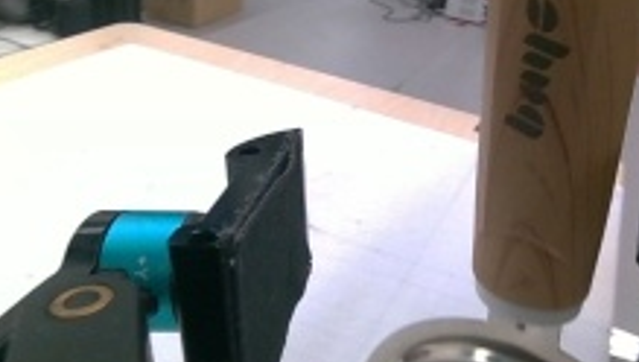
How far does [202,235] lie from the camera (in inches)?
3.08

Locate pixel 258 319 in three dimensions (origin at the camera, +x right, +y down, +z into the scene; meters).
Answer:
(-0.008, 0.018, 0.085)

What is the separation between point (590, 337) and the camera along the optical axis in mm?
343

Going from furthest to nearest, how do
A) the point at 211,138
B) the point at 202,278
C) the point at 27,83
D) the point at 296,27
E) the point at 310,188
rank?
the point at 296,27, the point at 27,83, the point at 211,138, the point at 310,188, the point at 202,278

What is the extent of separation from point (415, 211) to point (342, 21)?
2.692 meters

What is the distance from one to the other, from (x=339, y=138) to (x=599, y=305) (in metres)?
0.248

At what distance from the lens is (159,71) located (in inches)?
24.26

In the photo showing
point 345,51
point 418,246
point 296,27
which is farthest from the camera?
point 296,27

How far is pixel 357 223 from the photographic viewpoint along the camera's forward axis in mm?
423

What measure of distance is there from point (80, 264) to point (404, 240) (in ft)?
1.109

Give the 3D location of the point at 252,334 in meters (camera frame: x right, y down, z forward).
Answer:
(-0.008, 0.019, 0.083)

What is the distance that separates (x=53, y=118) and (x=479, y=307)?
35.3cm

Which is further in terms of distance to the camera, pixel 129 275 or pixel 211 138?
pixel 211 138

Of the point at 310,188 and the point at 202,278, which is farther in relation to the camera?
the point at 310,188

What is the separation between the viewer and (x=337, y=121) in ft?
1.836

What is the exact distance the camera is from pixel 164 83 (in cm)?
59.5

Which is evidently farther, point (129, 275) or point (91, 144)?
point (91, 144)

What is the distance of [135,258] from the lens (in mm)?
84

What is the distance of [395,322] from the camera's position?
34.3cm

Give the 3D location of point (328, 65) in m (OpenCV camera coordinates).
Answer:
(0.040, -0.451, 2.480)

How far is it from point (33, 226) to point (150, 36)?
15.62 inches

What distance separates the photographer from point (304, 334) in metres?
0.333

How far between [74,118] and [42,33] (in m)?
2.046
